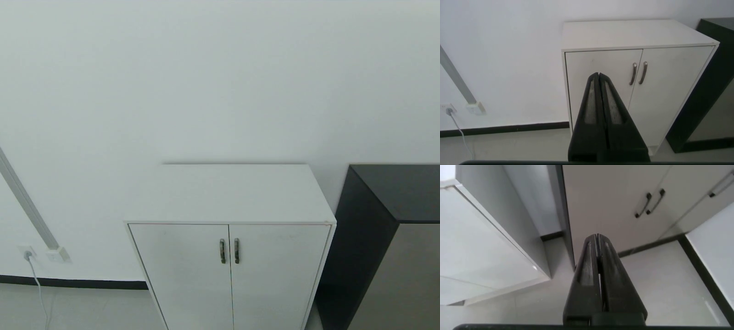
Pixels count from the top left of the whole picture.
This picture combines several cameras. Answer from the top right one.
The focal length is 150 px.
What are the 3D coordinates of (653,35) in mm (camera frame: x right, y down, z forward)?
(222, -164, 495)

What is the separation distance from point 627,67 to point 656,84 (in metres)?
0.15

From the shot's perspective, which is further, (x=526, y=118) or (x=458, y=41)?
(x=526, y=118)

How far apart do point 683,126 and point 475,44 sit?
1099 mm

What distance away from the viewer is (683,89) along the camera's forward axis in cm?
56.9

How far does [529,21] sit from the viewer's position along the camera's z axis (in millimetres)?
606

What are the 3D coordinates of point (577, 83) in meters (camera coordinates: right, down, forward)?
(-0.029, -0.002, 0.475)

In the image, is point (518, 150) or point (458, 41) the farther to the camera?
point (518, 150)

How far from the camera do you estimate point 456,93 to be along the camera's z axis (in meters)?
0.78

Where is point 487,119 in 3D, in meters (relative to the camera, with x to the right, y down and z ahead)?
(-0.614, 0.216, 0.921)

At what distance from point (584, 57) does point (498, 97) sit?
646mm

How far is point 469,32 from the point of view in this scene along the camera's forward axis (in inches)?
23.87

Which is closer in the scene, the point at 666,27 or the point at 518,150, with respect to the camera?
the point at 666,27

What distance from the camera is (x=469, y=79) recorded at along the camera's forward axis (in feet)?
2.42

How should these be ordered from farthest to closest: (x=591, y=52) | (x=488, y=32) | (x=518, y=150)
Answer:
(x=518, y=150) > (x=488, y=32) > (x=591, y=52)

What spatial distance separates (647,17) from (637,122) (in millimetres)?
462

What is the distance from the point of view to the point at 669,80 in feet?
1.74

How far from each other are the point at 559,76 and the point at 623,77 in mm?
392

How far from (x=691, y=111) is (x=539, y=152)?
34.94 inches

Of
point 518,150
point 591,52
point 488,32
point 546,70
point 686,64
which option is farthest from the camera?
point 518,150

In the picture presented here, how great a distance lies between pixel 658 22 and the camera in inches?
24.16

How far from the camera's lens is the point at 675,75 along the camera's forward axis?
519mm

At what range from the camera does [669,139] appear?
0.96 m
